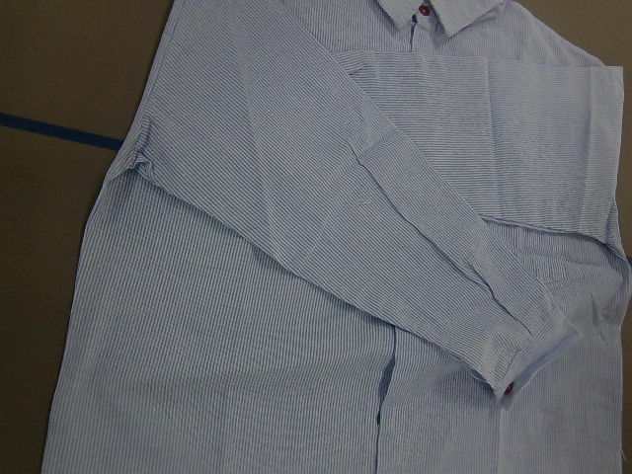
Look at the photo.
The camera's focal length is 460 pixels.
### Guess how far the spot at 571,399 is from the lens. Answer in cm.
47.3 cm

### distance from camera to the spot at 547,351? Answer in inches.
17.9 in

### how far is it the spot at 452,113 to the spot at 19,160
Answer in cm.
39.9 cm

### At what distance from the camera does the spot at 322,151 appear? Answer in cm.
42.5 cm

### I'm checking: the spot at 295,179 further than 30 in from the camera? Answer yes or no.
No

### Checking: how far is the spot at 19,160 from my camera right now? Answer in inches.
13.9 in

